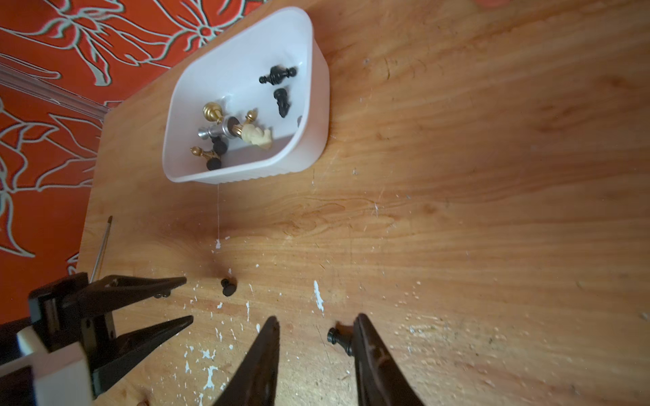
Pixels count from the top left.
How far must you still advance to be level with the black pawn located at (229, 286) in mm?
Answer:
150
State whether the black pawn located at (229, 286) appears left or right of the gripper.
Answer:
left
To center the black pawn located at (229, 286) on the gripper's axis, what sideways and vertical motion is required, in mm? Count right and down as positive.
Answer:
[-115, 137]
